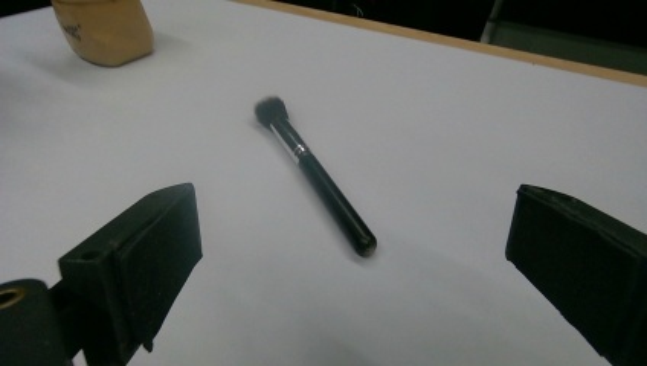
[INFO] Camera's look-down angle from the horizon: 43 degrees
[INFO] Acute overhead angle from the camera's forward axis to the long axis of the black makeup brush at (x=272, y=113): 30 degrees
